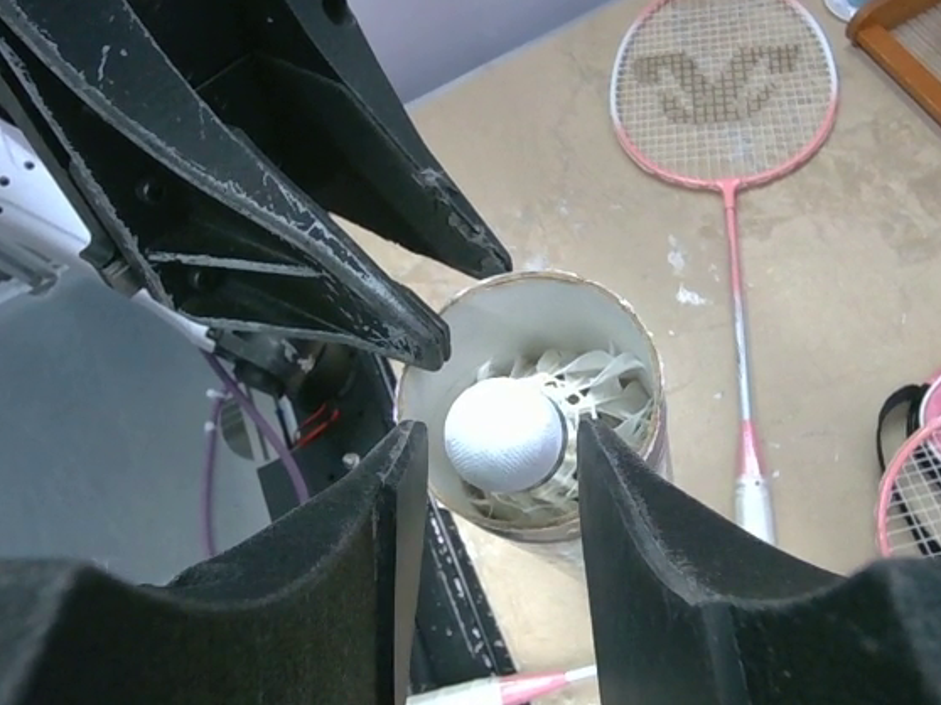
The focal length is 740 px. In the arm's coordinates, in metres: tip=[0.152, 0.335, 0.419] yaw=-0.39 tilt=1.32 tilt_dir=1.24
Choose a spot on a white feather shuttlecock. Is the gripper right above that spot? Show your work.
White feather shuttlecock: pixel (592, 382)
Spot straight below the gripper: (521, 456)
Gap right in the picture ≈ 0.016 m
Gap up in the picture ≈ 0.023 m
Picture right, in the arm's axes = (cos(yaw), sin(yaw)) = (cos(-0.39), sin(-0.39)) = (0.925, -0.380)
Picture up, in the arm's axes = (-sin(yaw), cos(yaw)) = (0.380, 0.925)
Move = gap right · picture right + gap up · picture up = 0.016 · (0.925, -0.380) + 0.023 · (0.380, 0.925) = (0.024, 0.015) m
New position = tip + move = (0.152, 0.335) + (0.024, 0.015) = (0.176, 0.350) m
Length of the move = √(0.024² + 0.015²) = 0.028 m
Lined up (within 0.02 m)? 0.028 ≥ 0.02, so no
